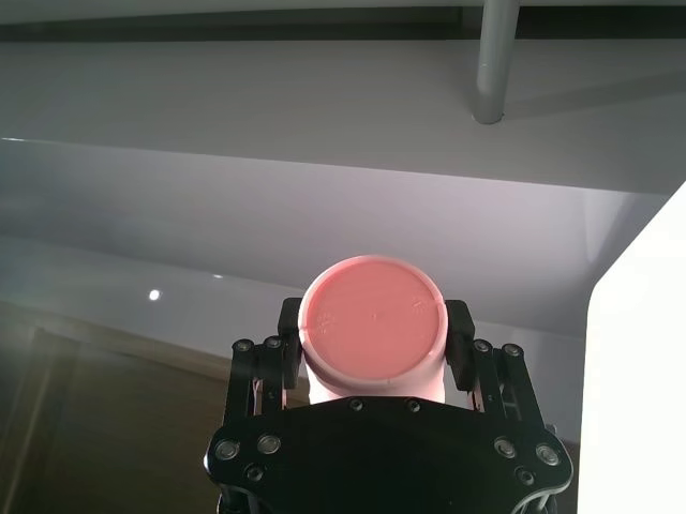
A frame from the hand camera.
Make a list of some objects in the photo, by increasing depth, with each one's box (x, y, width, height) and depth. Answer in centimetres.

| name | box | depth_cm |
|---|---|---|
| white panel | [579, 185, 107, 329] | 49.3 |
| gray metal pole | [474, 0, 46, 124] | 56.9 |

